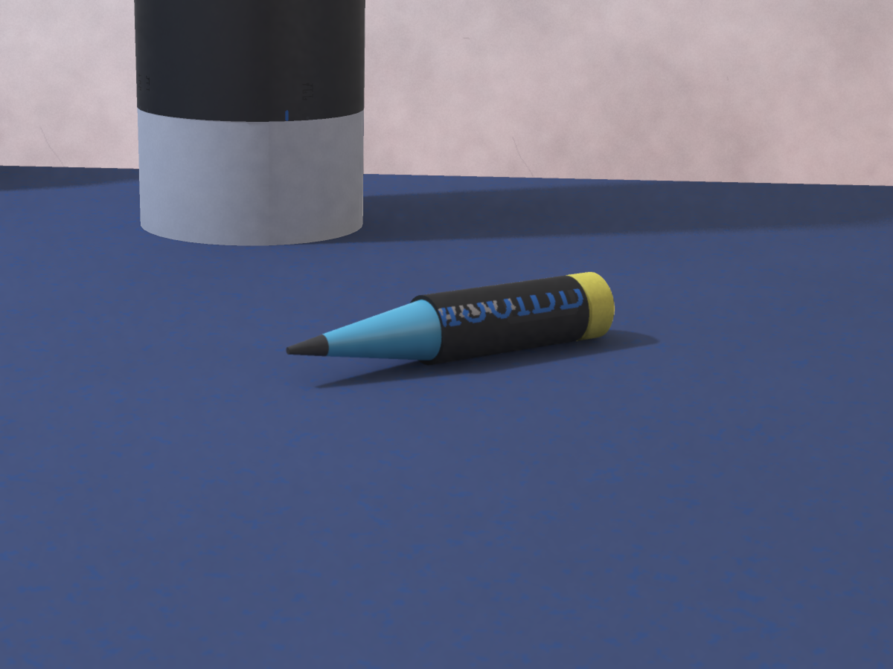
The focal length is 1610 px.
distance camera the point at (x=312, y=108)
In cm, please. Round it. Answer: 52 centimeters.
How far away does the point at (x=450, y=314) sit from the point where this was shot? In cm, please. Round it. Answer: 38 centimeters.
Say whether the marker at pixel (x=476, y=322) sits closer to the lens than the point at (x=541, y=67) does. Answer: Yes.
